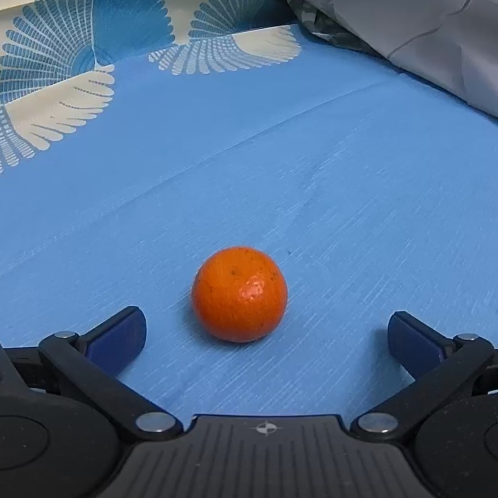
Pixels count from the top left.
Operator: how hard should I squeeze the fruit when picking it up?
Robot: gently, so it doesn't bruise
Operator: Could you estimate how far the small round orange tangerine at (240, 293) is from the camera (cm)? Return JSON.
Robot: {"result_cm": 13.1}
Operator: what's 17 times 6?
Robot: 17 times 6 is 102.
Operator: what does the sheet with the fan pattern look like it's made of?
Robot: It looks like some kind of fabric.
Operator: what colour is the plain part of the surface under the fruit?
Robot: blue
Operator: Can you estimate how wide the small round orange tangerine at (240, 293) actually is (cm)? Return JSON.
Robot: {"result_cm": 3.6}
